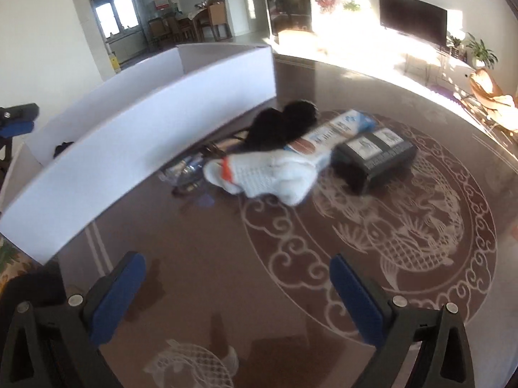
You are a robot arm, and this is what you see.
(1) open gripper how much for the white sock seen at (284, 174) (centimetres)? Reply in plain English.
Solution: To grasp the white sock seen at (284, 174), the gripper must open about 4.4 centimetres.
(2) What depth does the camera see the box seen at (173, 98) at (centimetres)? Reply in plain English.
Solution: The camera sees the box seen at (173, 98) at a depth of 25.4 centimetres.
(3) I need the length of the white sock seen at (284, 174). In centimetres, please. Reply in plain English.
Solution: At full length, the white sock seen at (284, 174) measures close to 10.8 centimetres.
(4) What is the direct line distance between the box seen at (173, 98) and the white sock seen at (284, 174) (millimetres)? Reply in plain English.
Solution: As the crow flies, the box seen at (173, 98) to the white sock seen at (284, 174) is 170 millimetres.
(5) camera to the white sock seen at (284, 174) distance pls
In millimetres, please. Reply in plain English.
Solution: The range from the camera to the white sock seen at (284, 174) is 194 millimetres.
